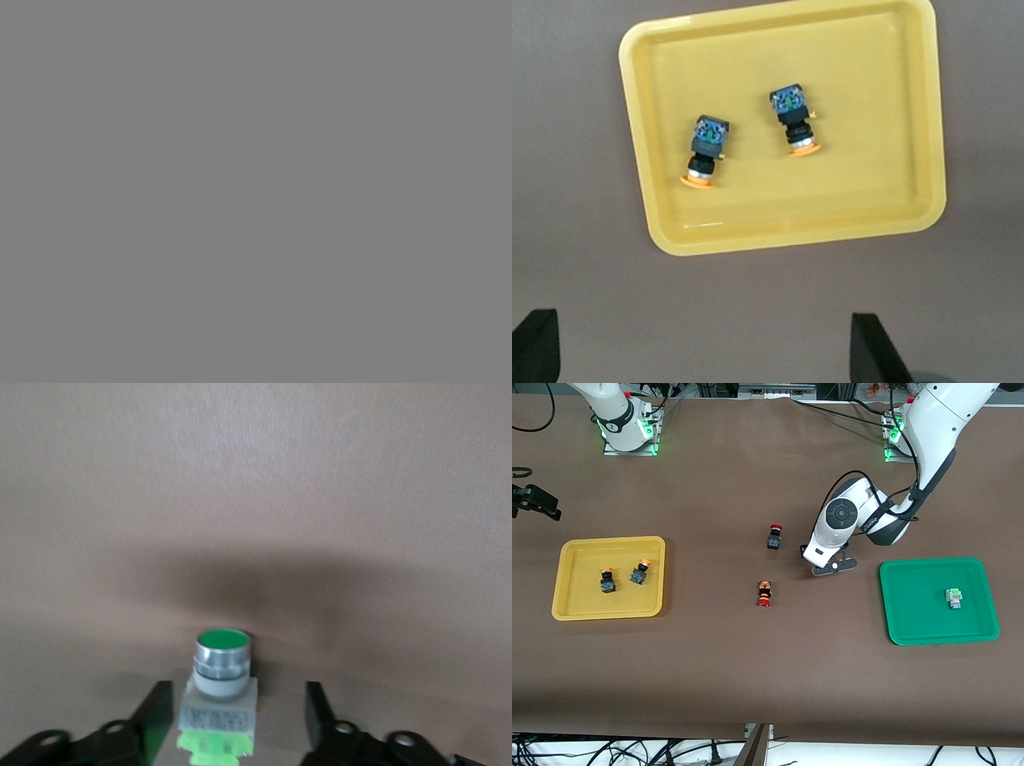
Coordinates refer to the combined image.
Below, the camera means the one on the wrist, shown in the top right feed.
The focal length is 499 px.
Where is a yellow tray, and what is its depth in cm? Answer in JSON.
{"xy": [883, 91], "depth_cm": 54.9}
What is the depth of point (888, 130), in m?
0.557
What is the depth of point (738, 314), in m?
0.609
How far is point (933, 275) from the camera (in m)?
0.585
